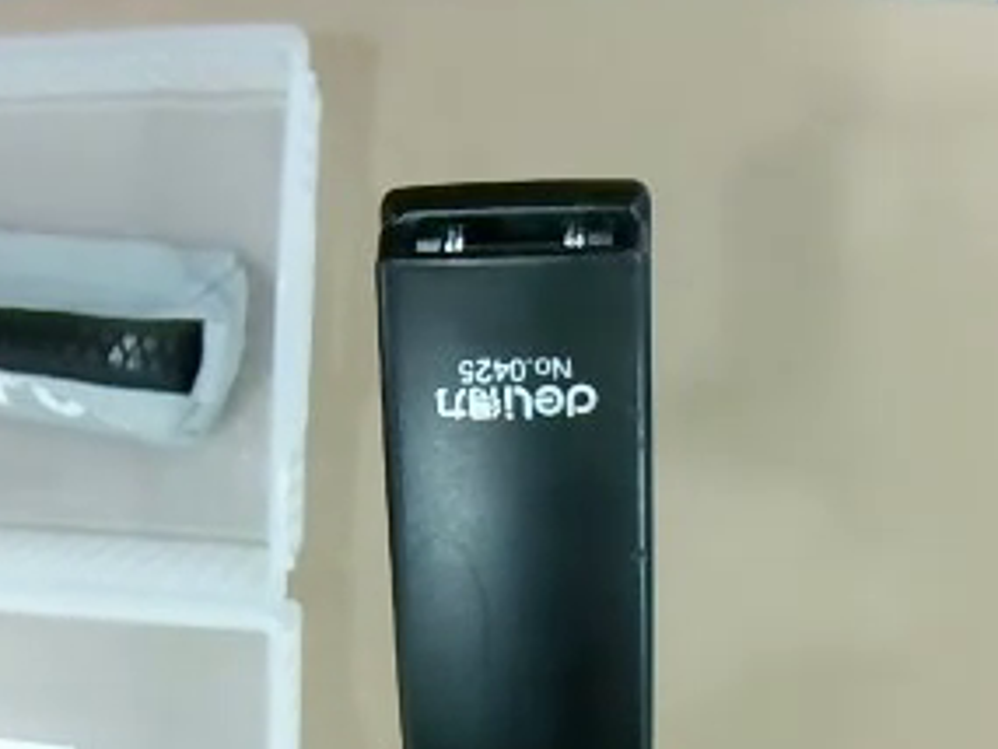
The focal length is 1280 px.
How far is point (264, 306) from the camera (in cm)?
50.7
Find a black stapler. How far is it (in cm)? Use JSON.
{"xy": [513, 729], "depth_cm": 12.2}
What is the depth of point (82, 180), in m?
0.503
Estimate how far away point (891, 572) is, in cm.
51.4
